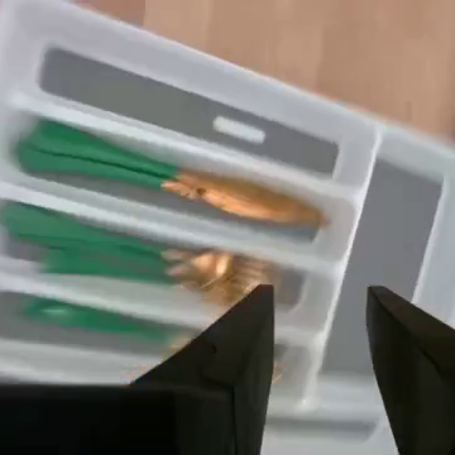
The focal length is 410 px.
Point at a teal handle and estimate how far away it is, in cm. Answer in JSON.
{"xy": [44, 310], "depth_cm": 29.3}
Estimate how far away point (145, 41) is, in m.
0.259
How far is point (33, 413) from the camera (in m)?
0.035
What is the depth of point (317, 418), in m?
0.384
